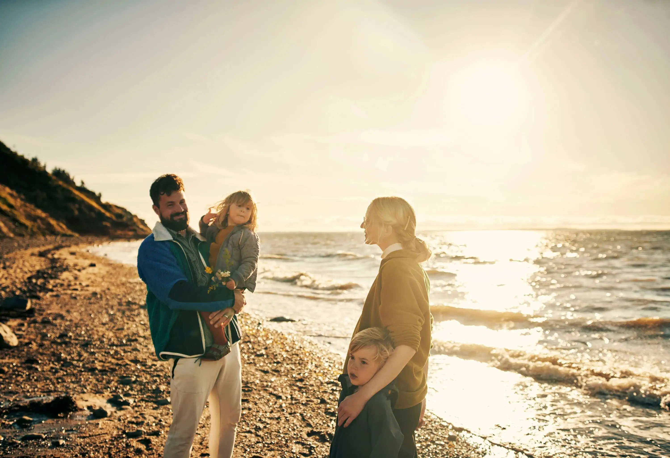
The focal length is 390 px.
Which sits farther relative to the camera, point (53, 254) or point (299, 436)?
point (53, 254)

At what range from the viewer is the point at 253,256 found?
3367 mm

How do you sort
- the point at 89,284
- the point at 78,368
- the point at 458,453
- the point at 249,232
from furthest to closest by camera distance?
the point at 89,284
the point at 78,368
the point at 458,453
the point at 249,232

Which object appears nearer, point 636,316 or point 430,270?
point 636,316

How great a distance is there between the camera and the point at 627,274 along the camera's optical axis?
2675 centimetres

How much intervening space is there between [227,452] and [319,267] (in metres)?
30.4

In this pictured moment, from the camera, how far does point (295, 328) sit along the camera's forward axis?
11.3 m

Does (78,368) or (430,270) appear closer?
(78,368)

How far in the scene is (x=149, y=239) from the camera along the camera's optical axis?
2695 mm

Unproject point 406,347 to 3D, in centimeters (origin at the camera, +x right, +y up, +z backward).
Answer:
(38, -64, -210)

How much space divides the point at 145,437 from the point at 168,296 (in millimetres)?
2793

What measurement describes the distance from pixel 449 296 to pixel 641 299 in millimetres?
8233

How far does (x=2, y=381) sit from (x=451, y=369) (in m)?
7.56

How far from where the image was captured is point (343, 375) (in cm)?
227

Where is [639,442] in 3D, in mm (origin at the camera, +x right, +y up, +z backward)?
(3967, -2781, -5105)

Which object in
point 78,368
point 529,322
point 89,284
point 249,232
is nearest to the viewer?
point 249,232

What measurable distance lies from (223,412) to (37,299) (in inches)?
477

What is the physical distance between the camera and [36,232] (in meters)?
47.7

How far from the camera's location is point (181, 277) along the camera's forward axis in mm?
2617

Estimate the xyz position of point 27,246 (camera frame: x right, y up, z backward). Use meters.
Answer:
(-24.66, -1.39, -31.42)

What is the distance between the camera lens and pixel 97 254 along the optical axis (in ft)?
105

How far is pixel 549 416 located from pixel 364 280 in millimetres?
18765

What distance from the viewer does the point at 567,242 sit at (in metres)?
79.3
